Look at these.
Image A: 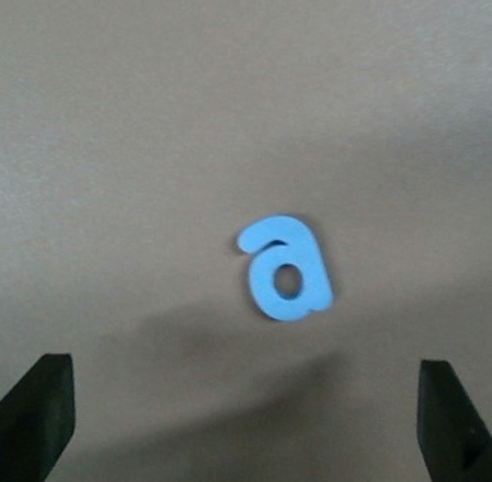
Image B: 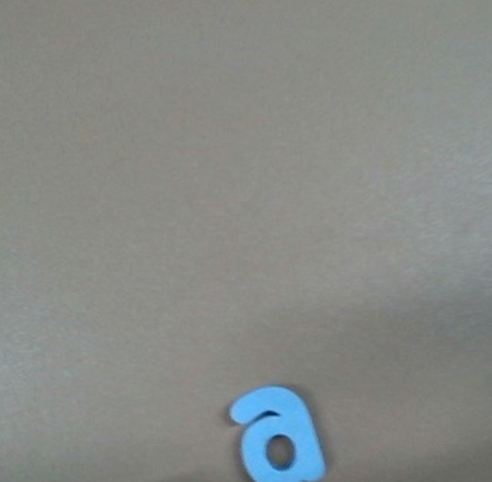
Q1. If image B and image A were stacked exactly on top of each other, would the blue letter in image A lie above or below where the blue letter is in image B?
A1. above

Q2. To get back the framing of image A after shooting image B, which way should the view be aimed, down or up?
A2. down

